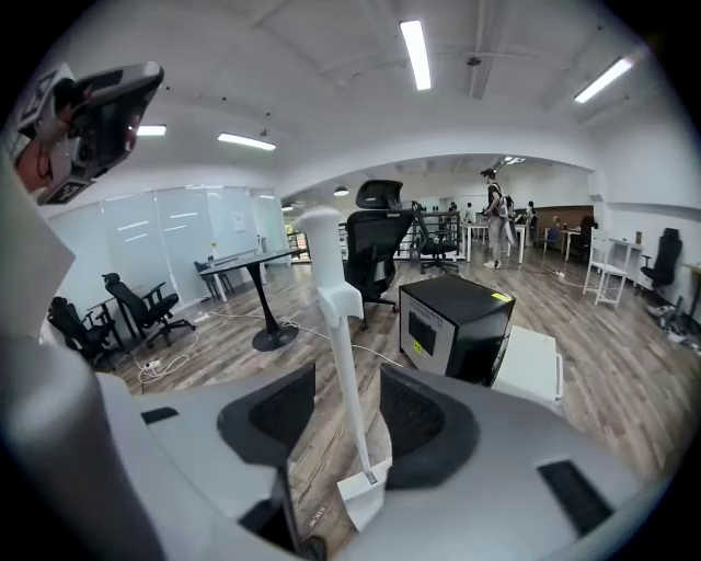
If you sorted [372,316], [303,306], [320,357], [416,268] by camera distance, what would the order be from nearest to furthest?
[320,357] → [372,316] → [303,306] → [416,268]

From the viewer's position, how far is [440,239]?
2.148 meters

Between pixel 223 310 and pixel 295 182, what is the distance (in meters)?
3.657

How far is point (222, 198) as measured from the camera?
2866 millimetres

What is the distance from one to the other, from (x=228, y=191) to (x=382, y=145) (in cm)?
349.9

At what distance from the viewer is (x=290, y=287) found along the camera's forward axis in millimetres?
2664

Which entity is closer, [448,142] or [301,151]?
[448,142]

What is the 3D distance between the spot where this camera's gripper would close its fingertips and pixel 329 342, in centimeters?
117.9

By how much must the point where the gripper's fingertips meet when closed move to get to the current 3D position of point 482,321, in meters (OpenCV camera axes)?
(0.480, 0.083, 0.390)

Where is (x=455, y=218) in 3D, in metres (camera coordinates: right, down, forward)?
(2.225, -1.392, 3.062)

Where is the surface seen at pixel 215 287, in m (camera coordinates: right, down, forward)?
(-2.670, 0.077, 2.724)

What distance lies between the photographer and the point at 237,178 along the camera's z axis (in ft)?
9.985

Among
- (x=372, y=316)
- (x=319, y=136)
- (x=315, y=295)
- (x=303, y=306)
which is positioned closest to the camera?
(x=372, y=316)

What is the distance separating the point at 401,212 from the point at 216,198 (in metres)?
3.915

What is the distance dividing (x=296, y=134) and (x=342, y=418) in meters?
5.406

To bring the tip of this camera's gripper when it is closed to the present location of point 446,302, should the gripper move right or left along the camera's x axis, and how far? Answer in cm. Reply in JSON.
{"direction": "right", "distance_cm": 39.3}

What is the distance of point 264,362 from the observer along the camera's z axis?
103.7cm

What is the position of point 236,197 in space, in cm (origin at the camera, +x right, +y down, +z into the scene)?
(-267.0, -200.1, 314.0)

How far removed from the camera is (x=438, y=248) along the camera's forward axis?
2.189 m

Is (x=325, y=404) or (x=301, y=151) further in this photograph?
(x=301, y=151)

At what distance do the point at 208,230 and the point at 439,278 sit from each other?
403.7 cm

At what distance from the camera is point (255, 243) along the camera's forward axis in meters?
3.780

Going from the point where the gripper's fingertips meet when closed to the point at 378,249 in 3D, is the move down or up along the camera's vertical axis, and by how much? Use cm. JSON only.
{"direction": "up", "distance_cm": 29.8}

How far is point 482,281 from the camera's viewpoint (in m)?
1.871

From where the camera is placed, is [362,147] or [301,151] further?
[301,151]

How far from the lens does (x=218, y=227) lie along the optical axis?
288.8 cm

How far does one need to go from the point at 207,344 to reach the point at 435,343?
73.75 inches
